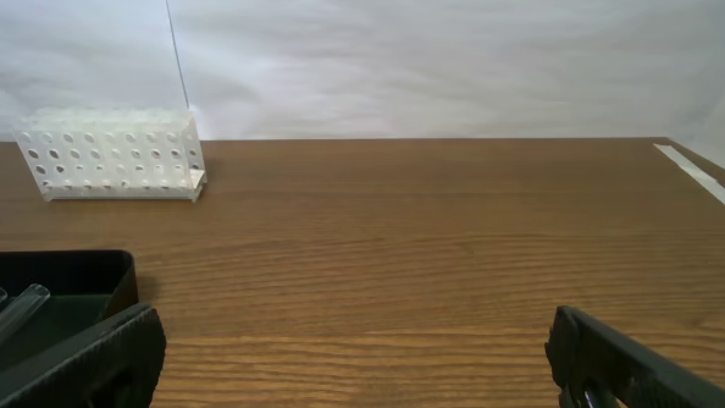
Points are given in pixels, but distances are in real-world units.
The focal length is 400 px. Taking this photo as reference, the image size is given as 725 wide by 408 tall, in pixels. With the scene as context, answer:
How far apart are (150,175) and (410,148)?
355mm

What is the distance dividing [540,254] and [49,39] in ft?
2.189

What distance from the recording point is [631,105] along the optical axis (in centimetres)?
63.6

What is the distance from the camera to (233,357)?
0.286 meters

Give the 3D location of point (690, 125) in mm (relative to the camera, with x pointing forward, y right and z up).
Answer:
(662, 542, 130)

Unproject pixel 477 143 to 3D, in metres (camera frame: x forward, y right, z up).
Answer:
(0.631, 0.182, 0.095)

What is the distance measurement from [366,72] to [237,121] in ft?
0.683

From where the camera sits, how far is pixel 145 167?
431 millimetres

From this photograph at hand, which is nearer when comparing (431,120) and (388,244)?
(388,244)

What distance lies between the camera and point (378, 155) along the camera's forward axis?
22.97 inches

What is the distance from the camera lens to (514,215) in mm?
457

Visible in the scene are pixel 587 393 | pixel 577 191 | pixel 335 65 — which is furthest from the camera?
pixel 335 65

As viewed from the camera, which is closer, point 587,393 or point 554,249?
point 587,393

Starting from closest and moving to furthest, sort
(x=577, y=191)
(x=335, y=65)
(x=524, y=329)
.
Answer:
(x=524, y=329), (x=577, y=191), (x=335, y=65)

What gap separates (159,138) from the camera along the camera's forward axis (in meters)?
0.414

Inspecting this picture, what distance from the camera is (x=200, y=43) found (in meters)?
0.542

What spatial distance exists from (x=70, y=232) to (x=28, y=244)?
0.035 m

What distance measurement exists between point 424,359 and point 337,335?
6.7cm

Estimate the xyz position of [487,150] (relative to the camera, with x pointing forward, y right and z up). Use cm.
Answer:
(60.5, 18.9, 8.0)

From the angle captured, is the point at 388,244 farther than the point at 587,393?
Yes

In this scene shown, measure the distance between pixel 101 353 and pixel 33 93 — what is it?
671 mm

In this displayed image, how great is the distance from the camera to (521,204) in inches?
18.81

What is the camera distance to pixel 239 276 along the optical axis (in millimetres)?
359
